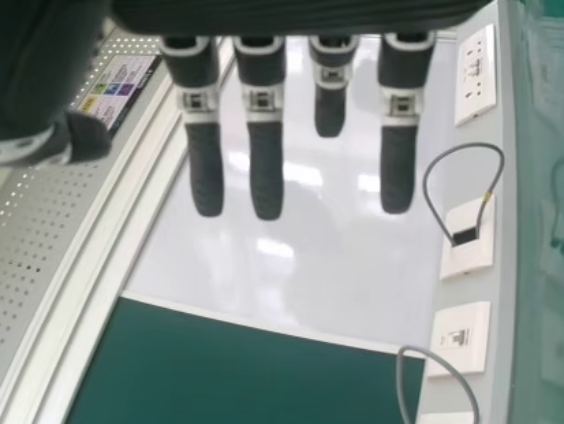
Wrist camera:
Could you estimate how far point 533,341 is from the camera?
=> It's 523 millimeters away.
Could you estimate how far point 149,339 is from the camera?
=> It's 815 millimeters away.
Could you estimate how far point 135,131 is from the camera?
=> It's 1123 millimeters away.
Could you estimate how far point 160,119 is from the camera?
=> It's 1132 millimeters away.
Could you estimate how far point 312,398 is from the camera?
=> It's 694 millimeters away.
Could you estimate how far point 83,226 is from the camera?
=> It's 992 millimeters away.
